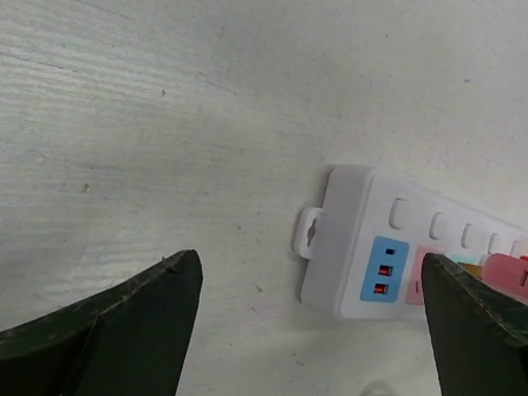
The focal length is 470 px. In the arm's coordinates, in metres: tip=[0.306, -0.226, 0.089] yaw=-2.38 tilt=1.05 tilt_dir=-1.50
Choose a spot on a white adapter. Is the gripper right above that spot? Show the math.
White adapter: pixel (365, 242)
Spot straight below the gripper: (193, 233)
Gap right in the picture ≈ 0.077 m
Gap up in the picture ≈ -0.011 m
Picture right, in the arm's axes = (cos(yaw), sin(yaw)) = (cos(-2.38), sin(-2.38)) = (-0.724, -0.690)
Picture up, in the arm's axes = (-sin(yaw), cos(yaw)) = (0.690, -0.724)
Move = gap right * picture right + gap up * picture up = 0.077 * (-0.724, -0.690) + (-0.011) * (0.690, -0.724) = (-0.063, -0.045) m
New position = tip + move = (0.306, -0.226) + (-0.063, -0.045) = (0.243, -0.271) m
Length of the move = sqrt((-0.063)^2 + (-0.045)^2) = 0.077 m
Lined up (within 0.02 m)? 0.077 >= 0.02, so no
